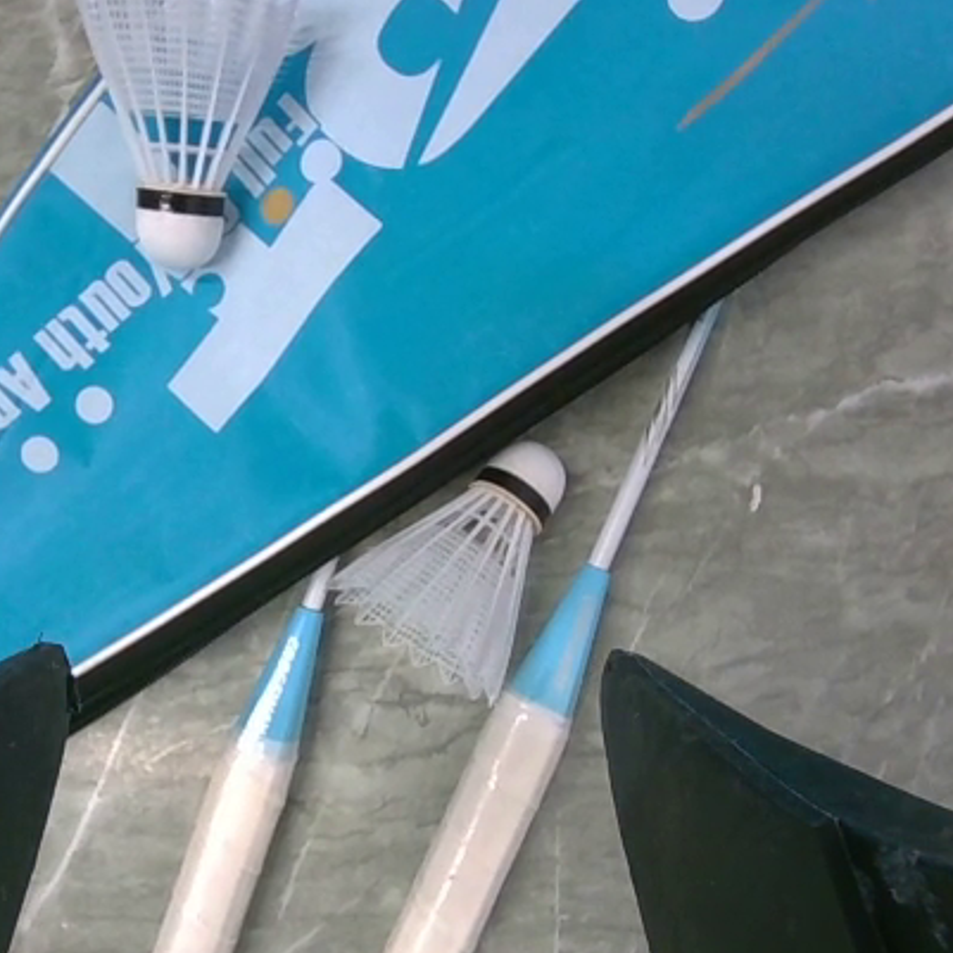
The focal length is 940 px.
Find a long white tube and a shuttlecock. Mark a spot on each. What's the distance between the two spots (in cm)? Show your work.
Long white tube: pixel (500, 792), depth ≈ 29.5 cm
Shuttlecock: pixel (443, 585), depth ≈ 27.1 cm
Gap across the image ≈ 6.9 cm
Depth gap = 29.5 - 27.1 = 2.4 cm
Straight-line distance = √(gap across the image² + depth gap²) = √(6.9² + 2.4²) = 7.3 cm
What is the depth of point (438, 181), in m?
0.282
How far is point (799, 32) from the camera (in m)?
0.269
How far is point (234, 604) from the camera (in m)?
0.294
